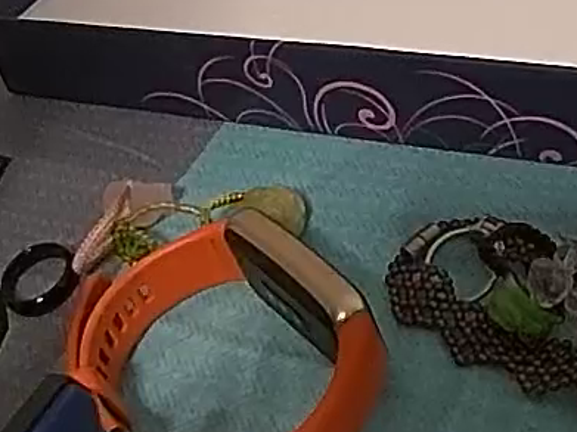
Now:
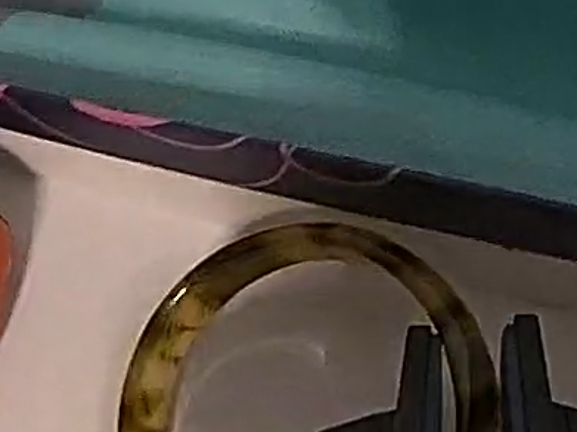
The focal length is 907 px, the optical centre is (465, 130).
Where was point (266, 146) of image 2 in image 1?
out of view
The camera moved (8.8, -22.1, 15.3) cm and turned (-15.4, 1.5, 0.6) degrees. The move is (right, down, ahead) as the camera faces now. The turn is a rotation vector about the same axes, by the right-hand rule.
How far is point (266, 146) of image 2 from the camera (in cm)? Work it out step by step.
Same point in image 1: out of view, so can't triangulate
Estimated depth ~ 13.3 cm
